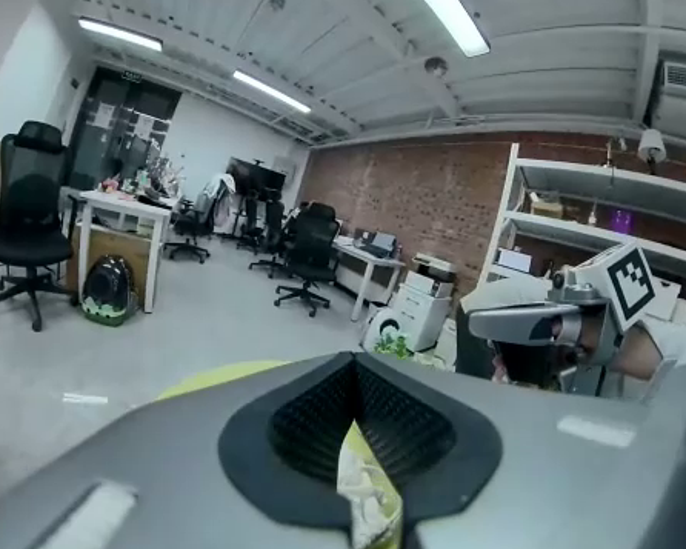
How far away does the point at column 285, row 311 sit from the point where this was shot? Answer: 2.36 metres
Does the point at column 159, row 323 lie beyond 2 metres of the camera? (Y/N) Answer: N
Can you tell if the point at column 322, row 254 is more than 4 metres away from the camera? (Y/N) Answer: N
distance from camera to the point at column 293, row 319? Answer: 2.26 metres
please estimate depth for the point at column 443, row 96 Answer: 2.05 metres
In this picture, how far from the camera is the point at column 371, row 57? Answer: 1.88 metres
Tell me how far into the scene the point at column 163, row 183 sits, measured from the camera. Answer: 2.07 metres
